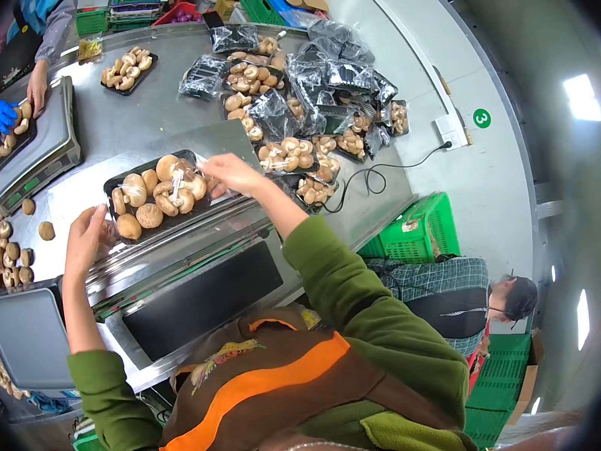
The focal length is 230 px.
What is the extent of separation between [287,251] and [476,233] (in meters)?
1.189

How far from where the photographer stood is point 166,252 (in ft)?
1.259

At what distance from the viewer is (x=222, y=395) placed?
173 millimetres

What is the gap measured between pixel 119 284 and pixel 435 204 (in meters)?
1.159

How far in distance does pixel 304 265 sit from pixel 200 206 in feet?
0.731

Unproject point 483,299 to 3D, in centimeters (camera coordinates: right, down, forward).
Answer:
(61.4, 25.3, 55.7)

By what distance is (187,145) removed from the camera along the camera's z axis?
423 mm

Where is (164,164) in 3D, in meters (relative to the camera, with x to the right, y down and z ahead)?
(-0.244, -0.109, 0.352)

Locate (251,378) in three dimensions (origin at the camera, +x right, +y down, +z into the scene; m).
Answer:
(-0.047, 0.153, 0.188)

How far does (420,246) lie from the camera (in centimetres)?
92.0

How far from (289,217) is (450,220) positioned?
44.42 inches

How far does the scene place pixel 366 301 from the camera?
315 mm

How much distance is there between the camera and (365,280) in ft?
1.081

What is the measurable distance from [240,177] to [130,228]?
0.220 metres

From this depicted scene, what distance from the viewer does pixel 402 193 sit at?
119.1cm

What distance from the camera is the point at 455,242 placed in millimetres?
1133

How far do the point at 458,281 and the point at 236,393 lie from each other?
29.21 inches

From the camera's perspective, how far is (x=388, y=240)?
105.7cm
